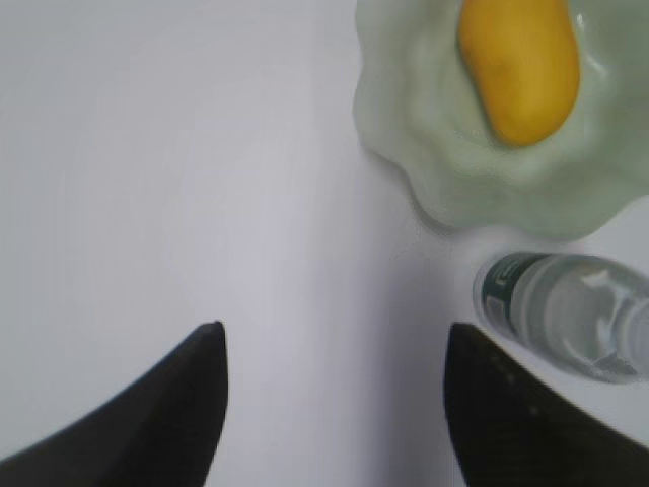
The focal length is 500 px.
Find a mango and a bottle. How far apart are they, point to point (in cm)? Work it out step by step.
Mango: at (519, 50), depth ~ 28.8 cm
Bottle: at (575, 308), depth ~ 21.0 cm
Offset in the image plane ~ 13.5 cm
Depth offset = 28.8 - 21.0 = 7.8 cm
Distance = sqrt(offset in the image plane**2 + depth offset**2) = sqrt(13.5**2 + 7.8**2) = 15.6 cm
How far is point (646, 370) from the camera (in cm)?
17.8
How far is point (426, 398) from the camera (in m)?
0.334
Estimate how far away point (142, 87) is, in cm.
34.6
